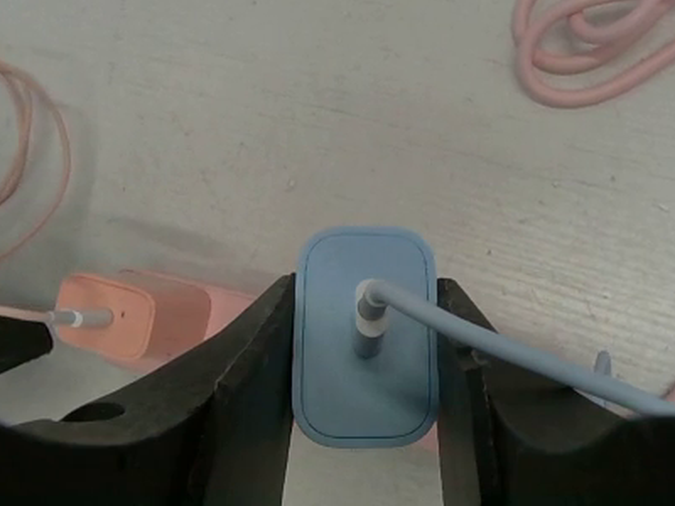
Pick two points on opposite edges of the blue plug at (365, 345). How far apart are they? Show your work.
Real span ~ 4.1 cm
Edge pixels: (365, 226), (365, 447)
Span in pixels = 447 - 226 = 221 px
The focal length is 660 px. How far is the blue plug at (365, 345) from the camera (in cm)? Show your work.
Distance = focal length * real span / span in pixels = 660 * 4.1 / 221 = 12.2 cm
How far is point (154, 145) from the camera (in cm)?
33.2
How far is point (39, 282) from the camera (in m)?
0.332
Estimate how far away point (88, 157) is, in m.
0.339
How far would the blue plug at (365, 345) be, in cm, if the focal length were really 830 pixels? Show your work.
Distance = focal length * real span / span in pixels = 830 * 4.1 / 221 = 15.4 cm
